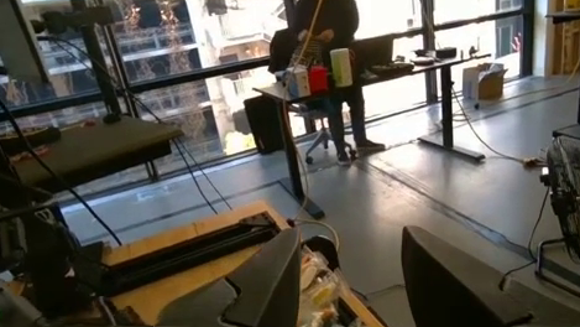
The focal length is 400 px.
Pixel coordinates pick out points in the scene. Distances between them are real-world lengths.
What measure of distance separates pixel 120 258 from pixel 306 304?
47.1 centimetres

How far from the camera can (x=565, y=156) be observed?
1.578 metres

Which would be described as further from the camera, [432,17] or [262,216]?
[432,17]

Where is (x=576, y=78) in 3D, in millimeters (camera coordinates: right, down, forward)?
(3478, -1030, 4579)

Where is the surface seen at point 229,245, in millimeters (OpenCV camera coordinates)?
(-110, 151, 741)

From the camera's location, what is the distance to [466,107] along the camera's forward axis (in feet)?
14.145

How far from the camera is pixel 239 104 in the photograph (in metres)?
3.814

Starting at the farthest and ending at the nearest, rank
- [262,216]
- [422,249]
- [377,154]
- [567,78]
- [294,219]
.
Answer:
[567,78] → [377,154] → [294,219] → [262,216] → [422,249]

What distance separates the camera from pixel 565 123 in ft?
10.965

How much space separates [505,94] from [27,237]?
16.142 feet

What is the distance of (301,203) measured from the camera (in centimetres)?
283.4

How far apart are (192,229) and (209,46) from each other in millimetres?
3072

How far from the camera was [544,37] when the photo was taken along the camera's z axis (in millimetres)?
4758

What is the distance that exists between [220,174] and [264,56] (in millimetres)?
1168

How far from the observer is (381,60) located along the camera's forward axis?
8.886ft

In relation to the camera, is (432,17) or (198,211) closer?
(198,211)

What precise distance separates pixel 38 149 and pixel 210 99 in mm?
2616

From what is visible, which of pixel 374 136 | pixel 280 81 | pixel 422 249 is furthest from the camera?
pixel 374 136

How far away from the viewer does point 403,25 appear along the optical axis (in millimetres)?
4220

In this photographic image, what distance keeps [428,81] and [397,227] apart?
2.628m

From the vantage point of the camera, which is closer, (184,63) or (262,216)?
(262,216)

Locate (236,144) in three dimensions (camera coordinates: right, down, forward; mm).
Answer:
(-502, -182, 3887)

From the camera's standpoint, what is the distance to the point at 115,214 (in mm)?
3178
